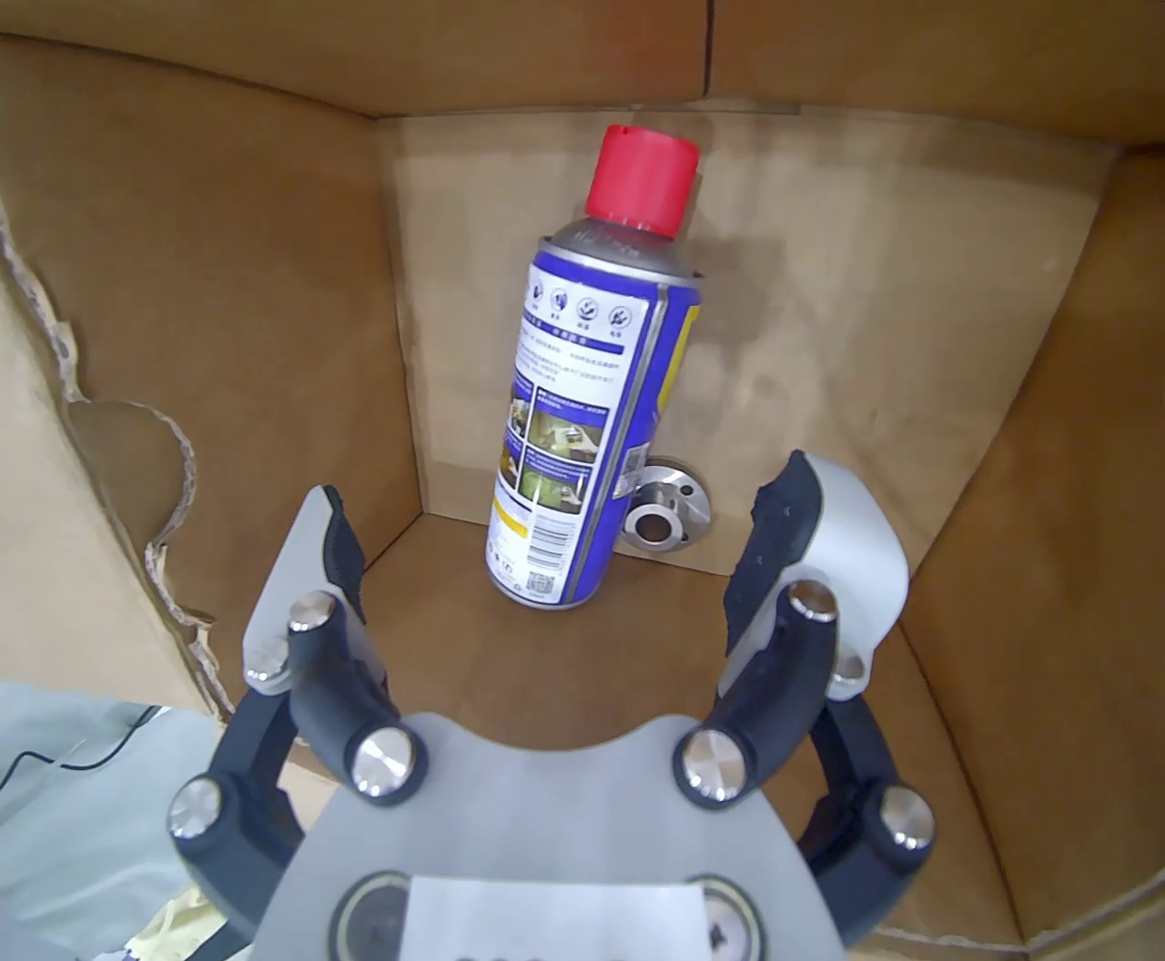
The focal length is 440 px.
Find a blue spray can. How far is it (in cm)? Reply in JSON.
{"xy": [582, 428], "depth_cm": 16.0}
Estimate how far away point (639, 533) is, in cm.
22.9
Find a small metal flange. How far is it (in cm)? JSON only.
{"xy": [663, 520], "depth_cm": 22.4}
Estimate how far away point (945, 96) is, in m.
0.116
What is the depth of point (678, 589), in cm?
23.5
